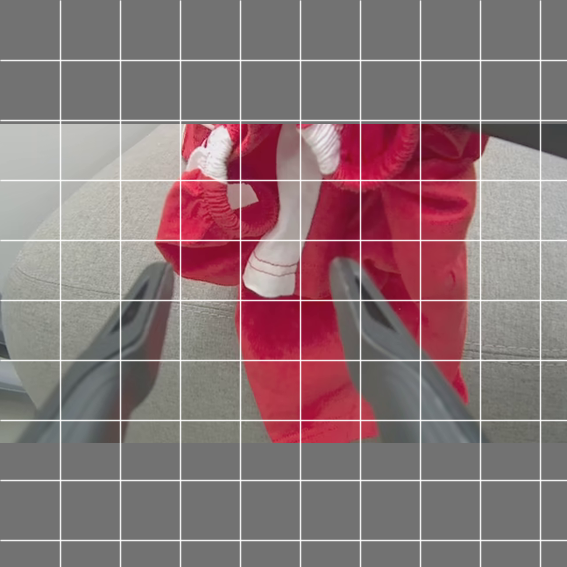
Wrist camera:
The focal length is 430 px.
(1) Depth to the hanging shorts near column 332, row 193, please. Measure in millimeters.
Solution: Approx. 171 mm.
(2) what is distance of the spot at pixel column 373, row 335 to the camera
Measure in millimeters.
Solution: Approx. 80 mm.
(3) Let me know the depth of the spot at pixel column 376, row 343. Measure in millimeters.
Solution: Approx. 79 mm.
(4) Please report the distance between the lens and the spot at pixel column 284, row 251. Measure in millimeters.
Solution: Approx. 186 mm.
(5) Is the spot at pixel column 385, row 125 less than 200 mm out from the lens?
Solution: Yep.
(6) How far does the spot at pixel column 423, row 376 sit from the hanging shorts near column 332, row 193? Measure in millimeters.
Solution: Approx. 111 mm.
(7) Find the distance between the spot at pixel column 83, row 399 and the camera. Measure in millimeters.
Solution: Approx. 71 mm.
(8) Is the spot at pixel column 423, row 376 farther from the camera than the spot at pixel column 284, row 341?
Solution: Nope.
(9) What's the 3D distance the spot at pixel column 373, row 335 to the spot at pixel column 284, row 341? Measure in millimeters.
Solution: Approx. 154 mm.
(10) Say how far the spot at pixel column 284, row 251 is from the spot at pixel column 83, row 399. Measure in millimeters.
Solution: Approx. 124 mm.
